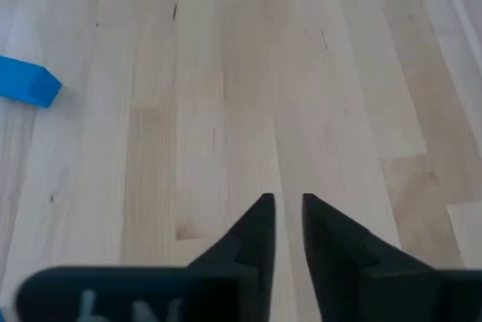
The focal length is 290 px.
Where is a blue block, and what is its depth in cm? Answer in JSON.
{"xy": [17, 80], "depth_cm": 26.6}
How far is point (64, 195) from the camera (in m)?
0.254
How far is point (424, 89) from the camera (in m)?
0.289
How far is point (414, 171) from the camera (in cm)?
25.8
